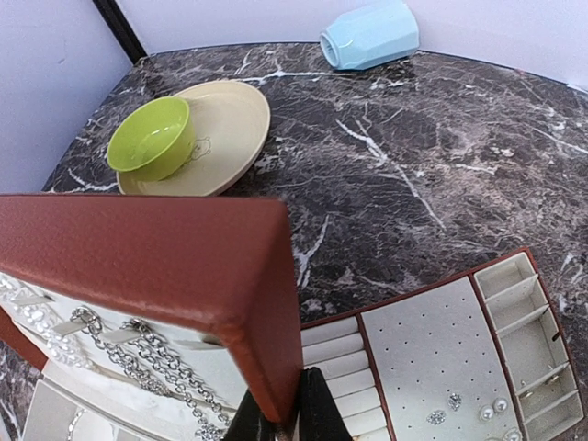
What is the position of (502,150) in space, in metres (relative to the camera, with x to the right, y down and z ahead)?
(0.230, -0.075, 0.274)

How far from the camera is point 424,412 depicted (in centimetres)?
17.0

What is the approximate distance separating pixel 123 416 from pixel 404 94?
0.409 meters

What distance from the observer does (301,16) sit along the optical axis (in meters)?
0.422

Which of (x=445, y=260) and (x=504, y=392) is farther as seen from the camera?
(x=445, y=260)

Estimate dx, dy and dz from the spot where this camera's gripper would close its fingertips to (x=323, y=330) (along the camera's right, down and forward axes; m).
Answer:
(0.027, 0.026, 0.121)

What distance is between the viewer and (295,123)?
0.350 meters

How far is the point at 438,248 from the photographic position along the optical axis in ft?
0.804

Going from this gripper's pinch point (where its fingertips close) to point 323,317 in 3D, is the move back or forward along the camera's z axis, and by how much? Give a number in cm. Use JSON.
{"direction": "forward", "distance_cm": 14.7}

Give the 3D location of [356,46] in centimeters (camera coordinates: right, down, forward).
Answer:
(8.2, -20.4, 32.3)

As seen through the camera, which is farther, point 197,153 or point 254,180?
point 197,153

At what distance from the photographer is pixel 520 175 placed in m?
0.256

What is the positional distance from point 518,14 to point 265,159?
0.397 m

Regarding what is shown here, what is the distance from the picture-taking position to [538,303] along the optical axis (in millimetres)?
186

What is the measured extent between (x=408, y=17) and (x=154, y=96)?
39.6 centimetres

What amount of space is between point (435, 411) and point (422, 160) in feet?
0.743

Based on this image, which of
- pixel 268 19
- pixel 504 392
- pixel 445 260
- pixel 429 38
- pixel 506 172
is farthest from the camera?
pixel 268 19

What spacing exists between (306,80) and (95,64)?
45.7 centimetres

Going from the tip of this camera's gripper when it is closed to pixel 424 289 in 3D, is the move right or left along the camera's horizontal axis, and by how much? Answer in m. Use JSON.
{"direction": "right", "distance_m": 0.101}

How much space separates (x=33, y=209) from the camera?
0.069 meters

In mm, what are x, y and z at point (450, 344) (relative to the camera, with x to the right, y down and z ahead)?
(115, 86, 187)

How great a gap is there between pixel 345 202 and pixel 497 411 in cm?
21.7

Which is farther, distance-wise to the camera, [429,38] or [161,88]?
[161,88]

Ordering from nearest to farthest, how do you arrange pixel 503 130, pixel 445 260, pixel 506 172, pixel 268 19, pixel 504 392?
pixel 504 392
pixel 445 260
pixel 506 172
pixel 503 130
pixel 268 19

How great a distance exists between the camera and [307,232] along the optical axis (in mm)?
280

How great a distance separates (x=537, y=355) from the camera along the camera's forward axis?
0.167 m

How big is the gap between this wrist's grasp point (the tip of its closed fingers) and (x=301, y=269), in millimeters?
172
